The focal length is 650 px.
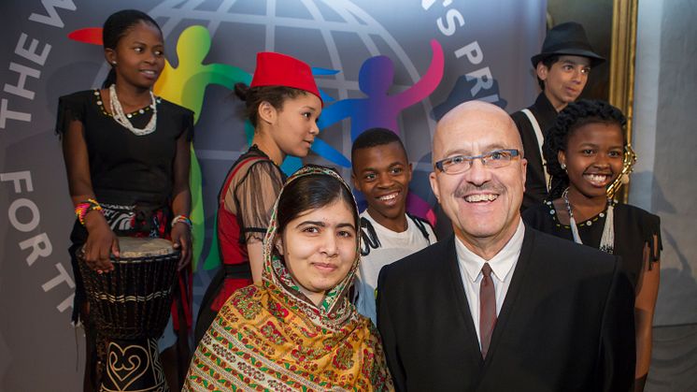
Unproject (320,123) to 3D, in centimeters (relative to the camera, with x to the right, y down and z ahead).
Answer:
(-19, -48, 430)

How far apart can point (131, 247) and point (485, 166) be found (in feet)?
6.08

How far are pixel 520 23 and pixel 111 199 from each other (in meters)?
2.95

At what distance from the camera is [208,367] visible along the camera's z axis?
2.06 m

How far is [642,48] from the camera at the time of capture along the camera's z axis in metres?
4.71

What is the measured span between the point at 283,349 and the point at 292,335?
0.17ft

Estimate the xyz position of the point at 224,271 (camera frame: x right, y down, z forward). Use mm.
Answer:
(-558, 341, 2922)

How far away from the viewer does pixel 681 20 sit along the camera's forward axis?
15.6 ft

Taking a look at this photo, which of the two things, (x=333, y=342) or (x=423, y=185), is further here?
(x=423, y=185)

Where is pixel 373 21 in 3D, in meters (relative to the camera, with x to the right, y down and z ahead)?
(0.17, -1.16, 4.34)

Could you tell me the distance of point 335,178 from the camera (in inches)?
87.0

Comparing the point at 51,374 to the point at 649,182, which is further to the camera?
the point at 649,182

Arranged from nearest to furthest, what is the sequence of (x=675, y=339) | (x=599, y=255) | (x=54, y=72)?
(x=599, y=255) < (x=54, y=72) < (x=675, y=339)

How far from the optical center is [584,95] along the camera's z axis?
451cm

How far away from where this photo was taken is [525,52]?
450 centimetres

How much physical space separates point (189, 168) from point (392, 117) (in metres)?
1.50

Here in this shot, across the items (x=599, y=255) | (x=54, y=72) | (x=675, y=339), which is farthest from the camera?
(x=675, y=339)

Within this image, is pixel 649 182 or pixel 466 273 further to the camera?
pixel 649 182

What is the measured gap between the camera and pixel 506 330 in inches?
67.9

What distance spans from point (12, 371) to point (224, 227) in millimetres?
2045

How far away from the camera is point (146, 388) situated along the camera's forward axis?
304 centimetres

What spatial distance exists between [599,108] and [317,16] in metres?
2.08

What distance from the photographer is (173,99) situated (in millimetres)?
4051
